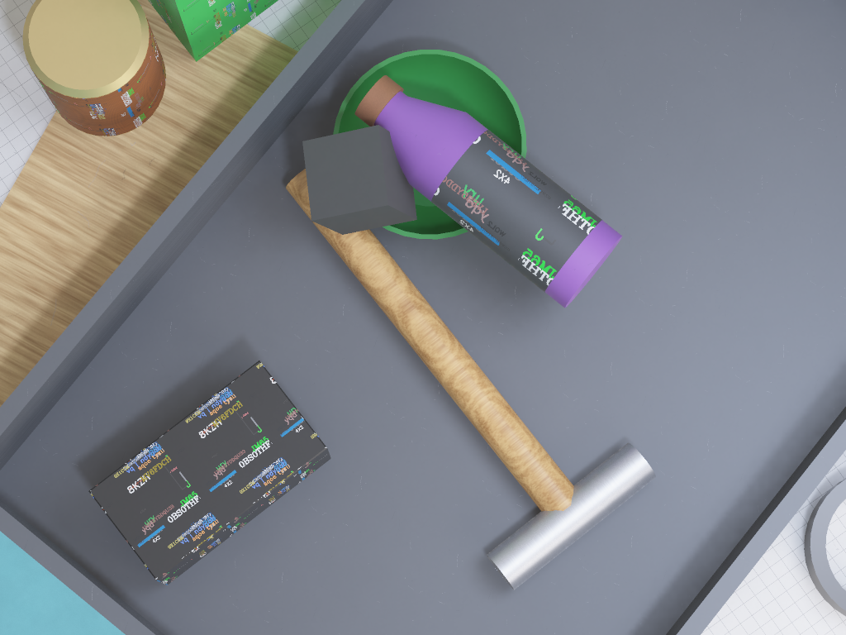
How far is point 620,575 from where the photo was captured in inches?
59.56

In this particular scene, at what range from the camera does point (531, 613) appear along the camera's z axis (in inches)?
59.41

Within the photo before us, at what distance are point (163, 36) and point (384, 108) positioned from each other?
180 millimetres

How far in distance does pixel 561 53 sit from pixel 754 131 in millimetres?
130

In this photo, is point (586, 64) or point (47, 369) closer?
point (47, 369)

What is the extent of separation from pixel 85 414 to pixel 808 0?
521mm

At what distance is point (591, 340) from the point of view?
153.4cm

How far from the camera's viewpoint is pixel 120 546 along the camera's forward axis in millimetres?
1514

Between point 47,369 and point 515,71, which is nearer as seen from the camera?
point 47,369

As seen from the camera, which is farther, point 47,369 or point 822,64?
point 822,64

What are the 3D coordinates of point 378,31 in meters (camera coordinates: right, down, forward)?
(-0.028, -0.180, 1.562)

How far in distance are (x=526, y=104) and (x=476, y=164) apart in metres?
0.12

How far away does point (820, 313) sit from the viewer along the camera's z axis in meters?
1.54

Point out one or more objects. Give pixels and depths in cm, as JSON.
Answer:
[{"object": "can", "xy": [96, 62], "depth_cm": 144.8}, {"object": "bottle", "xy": [492, 191], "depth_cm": 144.4}]

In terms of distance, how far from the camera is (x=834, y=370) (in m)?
1.53

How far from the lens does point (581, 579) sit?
1512mm

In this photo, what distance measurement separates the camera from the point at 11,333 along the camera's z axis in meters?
1.54

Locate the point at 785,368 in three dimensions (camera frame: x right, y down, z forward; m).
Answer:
(0.223, 0.031, 1.532)
